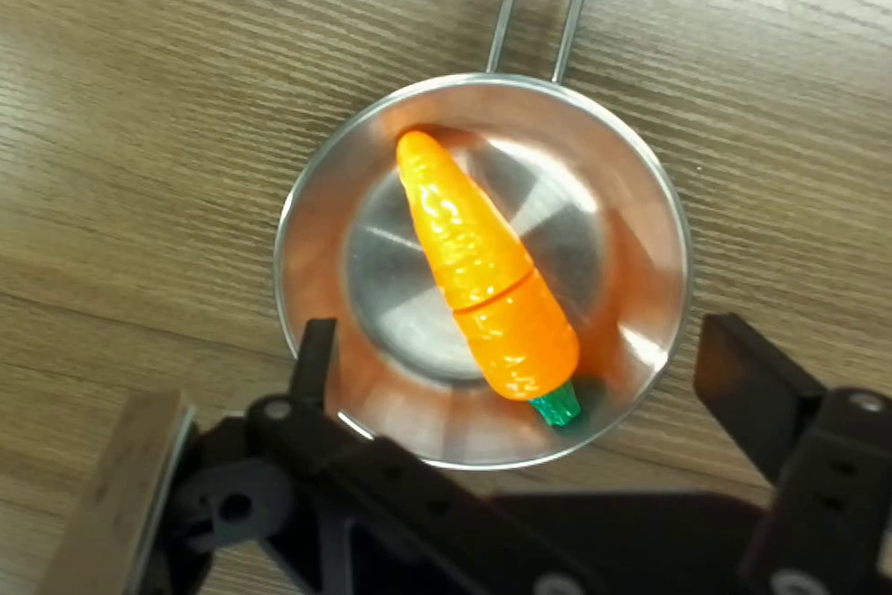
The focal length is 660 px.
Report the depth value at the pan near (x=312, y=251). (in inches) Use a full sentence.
The range from the camera to the pan near (x=312, y=251) is 9.2 in.
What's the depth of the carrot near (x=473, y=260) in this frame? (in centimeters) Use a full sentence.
In this image, the depth of the carrot near (x=473, y=260) is roughly 21.3 cm.
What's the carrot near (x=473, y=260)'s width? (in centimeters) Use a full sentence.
In reality, the carrot near (x=473, y=260) is 3.2 cm wide.
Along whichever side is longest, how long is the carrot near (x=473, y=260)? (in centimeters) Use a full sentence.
Based on the photo, the length of the carrot near (x=473, y=260) is estimated at 11.5 cm.
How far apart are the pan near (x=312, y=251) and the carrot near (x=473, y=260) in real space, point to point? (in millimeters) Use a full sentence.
A straight line from the pan near (x=312, y=251) to the carrot near (x=473, y=260) would be 58 mm long.
